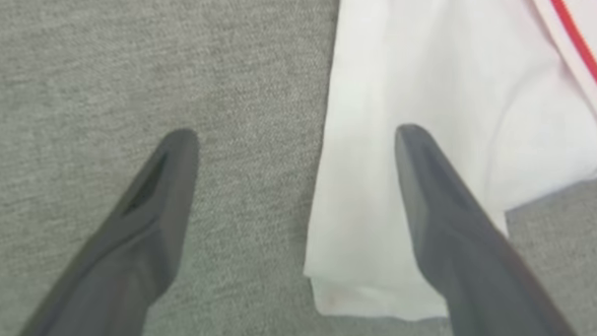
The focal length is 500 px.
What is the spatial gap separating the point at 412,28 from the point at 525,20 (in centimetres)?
3.3

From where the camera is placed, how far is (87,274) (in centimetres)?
7.3

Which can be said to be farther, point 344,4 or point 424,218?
point 344,4

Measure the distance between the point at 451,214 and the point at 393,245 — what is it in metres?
0.065

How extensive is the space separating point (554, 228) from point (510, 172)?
4.0cm

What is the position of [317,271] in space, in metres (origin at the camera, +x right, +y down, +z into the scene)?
(0.005, 0.029, 0.148)

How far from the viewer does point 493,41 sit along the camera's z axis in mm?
141

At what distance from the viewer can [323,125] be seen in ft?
0.503

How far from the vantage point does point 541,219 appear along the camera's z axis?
16.3 cm

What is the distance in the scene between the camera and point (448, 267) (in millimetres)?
79

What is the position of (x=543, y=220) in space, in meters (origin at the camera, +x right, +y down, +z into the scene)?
(0.081, 0.017, 0.163)

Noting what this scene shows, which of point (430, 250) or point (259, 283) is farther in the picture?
point (259, 283)

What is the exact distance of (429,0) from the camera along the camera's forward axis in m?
0.150

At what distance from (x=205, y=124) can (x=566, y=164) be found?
10.5cm

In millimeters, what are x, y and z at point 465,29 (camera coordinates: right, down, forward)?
(50, -41, 143)

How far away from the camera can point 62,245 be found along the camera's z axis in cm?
14.2

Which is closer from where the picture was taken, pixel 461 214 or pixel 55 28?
pixel 461 214

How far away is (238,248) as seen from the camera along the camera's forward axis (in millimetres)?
149

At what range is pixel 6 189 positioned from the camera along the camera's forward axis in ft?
0.462

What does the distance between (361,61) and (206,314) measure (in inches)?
3.42

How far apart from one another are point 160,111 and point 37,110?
3.4 cm
